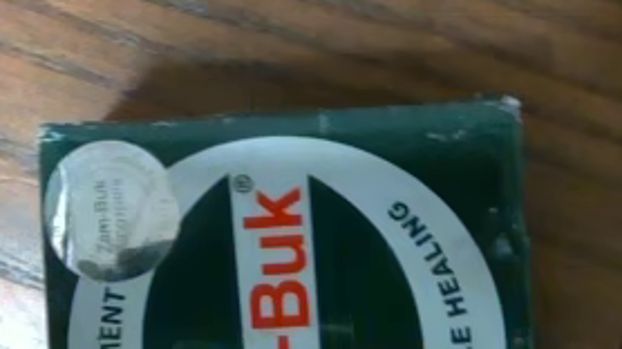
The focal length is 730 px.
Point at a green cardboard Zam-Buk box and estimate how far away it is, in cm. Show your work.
Location: (287, 253)
Edge pixels: (50, 344), (528, 316)
Size in pixels = sqrt((528 - 50)^2 + (344 - 316)^2) = 479 px
Physical size: about 6.0 cm
Distance = focal length * physical size / size in pixels = 730 * 6.0 / 479 = 9.1 cm
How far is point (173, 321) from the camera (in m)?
0.091
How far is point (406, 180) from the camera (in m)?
0.089
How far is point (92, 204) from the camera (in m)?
0.091
